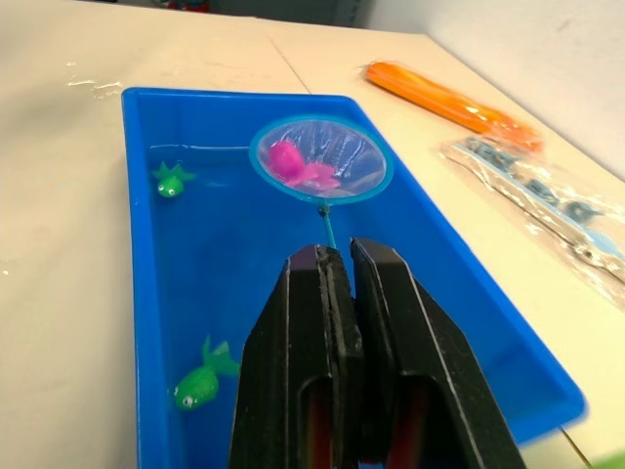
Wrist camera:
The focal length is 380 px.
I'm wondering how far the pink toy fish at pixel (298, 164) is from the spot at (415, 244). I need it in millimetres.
I'd say 118 millimetres.
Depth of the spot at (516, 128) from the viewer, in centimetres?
Looks like 52.9 centimetres.
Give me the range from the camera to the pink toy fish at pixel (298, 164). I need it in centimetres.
About 18.9 centimetres from the camera.
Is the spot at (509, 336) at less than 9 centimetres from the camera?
no
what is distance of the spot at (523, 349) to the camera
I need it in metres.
Estimated at 0.198 metres.
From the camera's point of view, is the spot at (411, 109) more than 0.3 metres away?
yes
